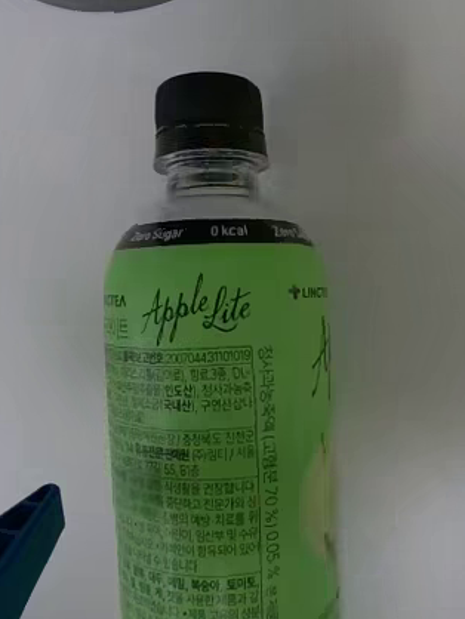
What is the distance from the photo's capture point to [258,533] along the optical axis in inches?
5.47

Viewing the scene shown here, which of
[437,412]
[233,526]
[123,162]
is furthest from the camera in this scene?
[123,162]

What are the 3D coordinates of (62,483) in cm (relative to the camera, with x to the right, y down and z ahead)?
(-6.3, 6.5, 22.0)

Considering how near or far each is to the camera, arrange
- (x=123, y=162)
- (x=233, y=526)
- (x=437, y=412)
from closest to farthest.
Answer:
(x=233, y=526) → (x=437, y=412) → (x=123, y=162)

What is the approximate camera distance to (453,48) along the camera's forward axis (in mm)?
181

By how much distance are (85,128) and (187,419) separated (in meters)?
0.124

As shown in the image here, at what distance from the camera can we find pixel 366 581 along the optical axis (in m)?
0.193

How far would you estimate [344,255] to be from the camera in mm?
192

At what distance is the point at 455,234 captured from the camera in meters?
0.182

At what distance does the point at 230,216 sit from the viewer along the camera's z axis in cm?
14.5

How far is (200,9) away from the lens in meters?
0.201

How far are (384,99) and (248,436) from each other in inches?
4.67

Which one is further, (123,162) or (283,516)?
(123,162)

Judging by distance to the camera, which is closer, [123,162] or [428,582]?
[428,582]

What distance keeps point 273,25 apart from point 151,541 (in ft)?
0.539

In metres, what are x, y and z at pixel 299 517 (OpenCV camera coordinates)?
(0.017, 0.052, 0.144)

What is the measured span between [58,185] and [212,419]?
120mm

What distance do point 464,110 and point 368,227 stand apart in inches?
1.87

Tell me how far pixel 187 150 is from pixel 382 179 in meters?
0.069

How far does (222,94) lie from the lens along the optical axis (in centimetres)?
15.5

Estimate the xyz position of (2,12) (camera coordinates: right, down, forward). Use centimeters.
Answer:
(-8.3, -10.8, 22.0)

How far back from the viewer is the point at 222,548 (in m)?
0.139

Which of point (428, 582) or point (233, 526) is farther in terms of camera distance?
point (428, 582)
